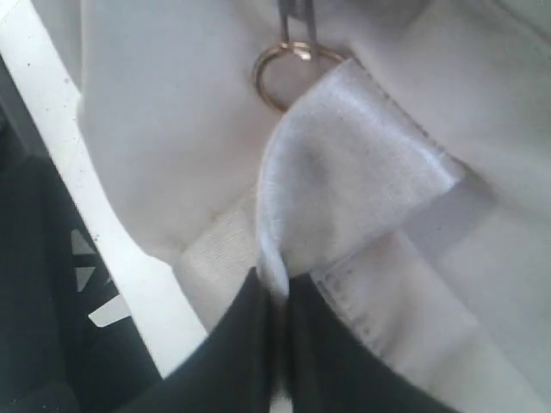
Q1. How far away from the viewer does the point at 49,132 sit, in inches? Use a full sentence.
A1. Along the camera's viewing axis, the point at 49,132 is 11.6 in out.

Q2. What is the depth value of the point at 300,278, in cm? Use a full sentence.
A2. The camera sees the point at 300,278 at a depth of 10.8 cm.

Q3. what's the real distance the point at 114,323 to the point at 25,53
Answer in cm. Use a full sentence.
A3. The actual distance between the point at 114,323 and the point at 25,53 is close to 27.4 cm.

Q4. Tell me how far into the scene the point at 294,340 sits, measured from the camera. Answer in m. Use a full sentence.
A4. In camera coordinates, the point at 294,340 has a depth of 0.084 m.

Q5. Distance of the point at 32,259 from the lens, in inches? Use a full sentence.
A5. The distance between the lens and the point at 32,259 is 12.6 in.

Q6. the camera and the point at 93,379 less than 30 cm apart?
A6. no

